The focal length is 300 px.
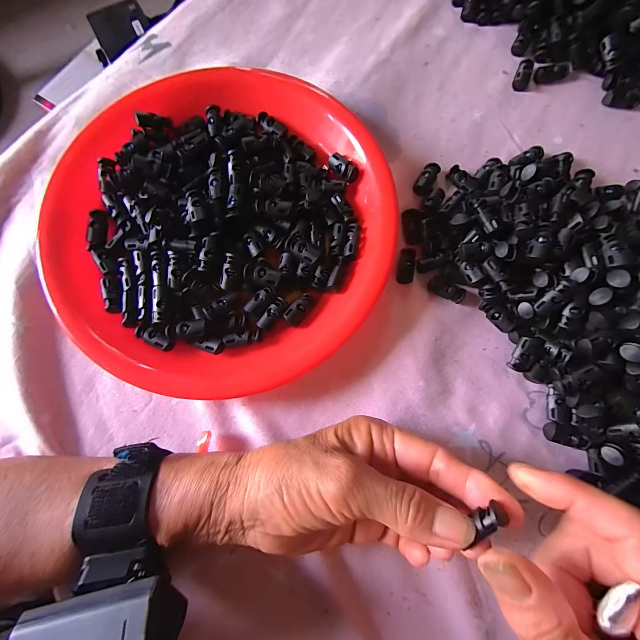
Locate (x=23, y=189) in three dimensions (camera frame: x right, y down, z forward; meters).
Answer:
(-0.250, -0.110, 0.252)

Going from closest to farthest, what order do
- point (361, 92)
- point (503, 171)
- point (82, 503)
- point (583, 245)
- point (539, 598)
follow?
1. point (539, 598)
2. point (82, 503)
3. point (583, 245)
4. point (503, 171)
5. point (361, 92)

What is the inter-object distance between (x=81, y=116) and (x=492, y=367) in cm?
40.2

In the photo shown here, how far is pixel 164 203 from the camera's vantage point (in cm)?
23.7

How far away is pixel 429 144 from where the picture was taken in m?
0.265

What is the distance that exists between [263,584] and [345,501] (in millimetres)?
114

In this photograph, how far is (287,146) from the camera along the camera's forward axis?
24.7cm

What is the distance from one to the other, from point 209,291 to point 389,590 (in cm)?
23.9

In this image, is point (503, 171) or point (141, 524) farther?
point (503, 171)

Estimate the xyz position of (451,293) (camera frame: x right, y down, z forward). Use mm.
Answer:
(102, -21, 232)

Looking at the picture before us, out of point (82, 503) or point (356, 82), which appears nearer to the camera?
point (82, 503)

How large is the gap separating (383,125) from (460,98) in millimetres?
80

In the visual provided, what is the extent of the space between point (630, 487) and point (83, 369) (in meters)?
0.384

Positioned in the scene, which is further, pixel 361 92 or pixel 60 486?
pixel 361 92

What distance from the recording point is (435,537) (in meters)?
0.139

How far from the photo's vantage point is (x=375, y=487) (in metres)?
0.146

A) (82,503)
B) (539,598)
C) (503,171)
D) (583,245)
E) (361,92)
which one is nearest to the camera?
(539,598)

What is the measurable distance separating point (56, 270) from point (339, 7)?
1.142 ft

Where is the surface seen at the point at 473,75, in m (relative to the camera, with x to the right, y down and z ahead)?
(0.143, -0.229, 0.280)

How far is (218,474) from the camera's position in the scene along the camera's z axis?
0.164m

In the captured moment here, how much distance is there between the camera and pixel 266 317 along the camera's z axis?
223mm

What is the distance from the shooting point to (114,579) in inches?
5.90

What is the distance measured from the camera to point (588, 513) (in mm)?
127
